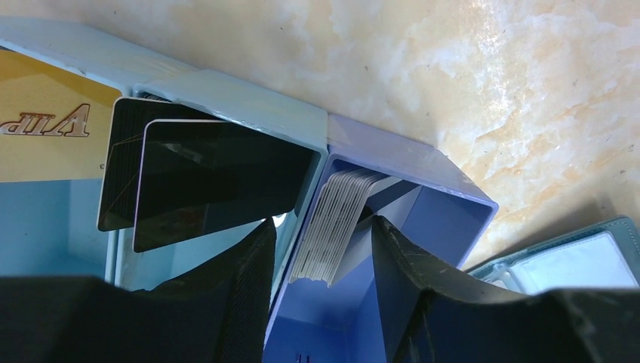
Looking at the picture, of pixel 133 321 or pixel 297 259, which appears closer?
pixel 133 321

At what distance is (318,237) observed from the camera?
137 millimetres

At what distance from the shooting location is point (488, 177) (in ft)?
0.67

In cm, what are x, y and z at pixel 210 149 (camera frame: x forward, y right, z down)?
(12.2, -4.3, -1.2)

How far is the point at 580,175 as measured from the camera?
0.20 metres

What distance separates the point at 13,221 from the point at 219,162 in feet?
0.49

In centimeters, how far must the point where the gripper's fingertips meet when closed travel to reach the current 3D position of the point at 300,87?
8.2

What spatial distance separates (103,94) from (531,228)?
0.851 feet

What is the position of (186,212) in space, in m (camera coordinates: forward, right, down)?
(0.128, -0.055, 0.012)

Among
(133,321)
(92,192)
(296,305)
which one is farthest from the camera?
(296,305)

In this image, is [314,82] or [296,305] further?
[296,305]

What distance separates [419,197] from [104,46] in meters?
0.18

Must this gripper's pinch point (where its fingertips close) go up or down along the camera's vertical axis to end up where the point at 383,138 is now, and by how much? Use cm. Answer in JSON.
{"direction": "up", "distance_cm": 4.2}

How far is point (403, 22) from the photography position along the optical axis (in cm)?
16.9

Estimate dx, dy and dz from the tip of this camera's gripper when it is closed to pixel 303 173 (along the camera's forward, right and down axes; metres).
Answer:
(0.012, -0.011, -0.023)

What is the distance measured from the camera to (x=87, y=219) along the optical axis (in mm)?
223

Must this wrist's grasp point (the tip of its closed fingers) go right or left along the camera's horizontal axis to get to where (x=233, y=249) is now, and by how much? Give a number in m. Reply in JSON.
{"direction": "left", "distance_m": 0.029}

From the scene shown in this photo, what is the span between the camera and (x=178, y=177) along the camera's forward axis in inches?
4.67

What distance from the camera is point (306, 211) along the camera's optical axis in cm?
13.2

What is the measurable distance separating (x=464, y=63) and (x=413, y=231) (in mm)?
100

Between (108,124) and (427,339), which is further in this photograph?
(108,124)

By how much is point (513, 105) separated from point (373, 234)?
118 mm

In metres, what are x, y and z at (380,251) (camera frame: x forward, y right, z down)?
(0.124, 0.021, 0.026)

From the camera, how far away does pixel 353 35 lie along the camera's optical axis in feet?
0.56

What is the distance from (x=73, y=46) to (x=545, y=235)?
286 millimetres

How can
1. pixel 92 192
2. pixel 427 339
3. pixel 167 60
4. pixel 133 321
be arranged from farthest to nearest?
pixel 92 192 > pixel 167 60 > pixel 427 339 > pixel 133 321

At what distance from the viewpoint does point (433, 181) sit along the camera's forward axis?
13.1 centimetres
